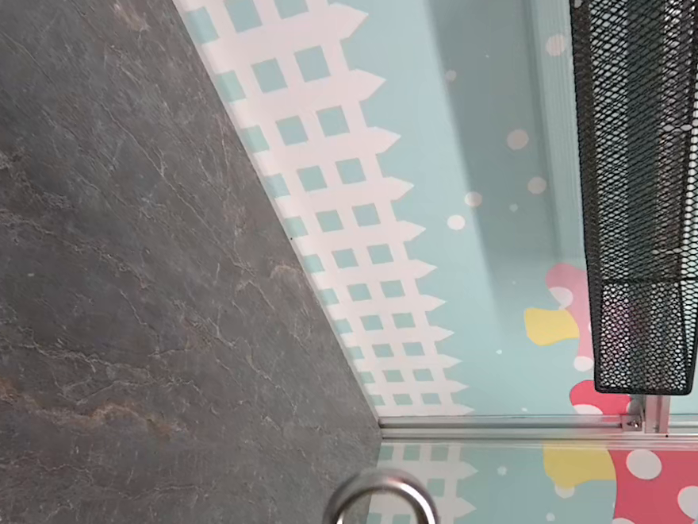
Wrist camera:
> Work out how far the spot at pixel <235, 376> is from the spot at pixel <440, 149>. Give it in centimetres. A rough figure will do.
31 cm
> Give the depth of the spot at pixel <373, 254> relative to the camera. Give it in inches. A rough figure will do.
28 in
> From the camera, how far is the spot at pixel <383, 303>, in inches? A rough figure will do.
30 in
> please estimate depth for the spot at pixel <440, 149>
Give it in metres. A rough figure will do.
0.59 m
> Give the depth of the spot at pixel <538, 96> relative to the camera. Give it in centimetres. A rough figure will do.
53 cm
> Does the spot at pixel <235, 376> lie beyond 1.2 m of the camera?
no
